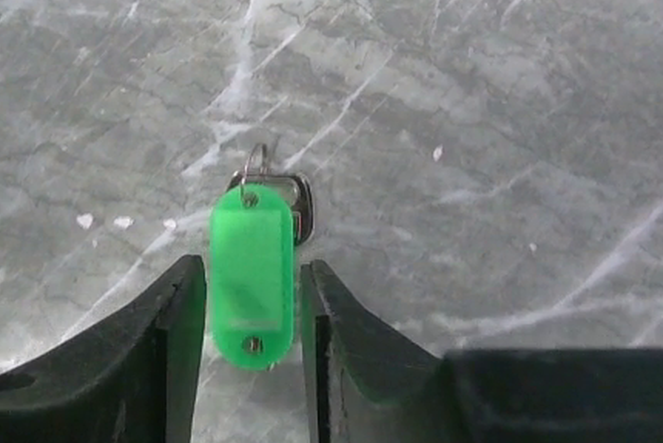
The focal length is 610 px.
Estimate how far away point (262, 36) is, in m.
0.163
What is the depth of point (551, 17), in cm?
15.6
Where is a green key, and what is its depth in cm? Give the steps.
Location: (253, 284)
Edges: (251, 184), (251, 368)
Size in the image = 368 - 184 = 184 px
True size ≈ 4.8 cm
Distance from the camera = focal length * true size / size in the image = 610 * 4.8 / 184 = 15.9 cm
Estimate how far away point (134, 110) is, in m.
0.166
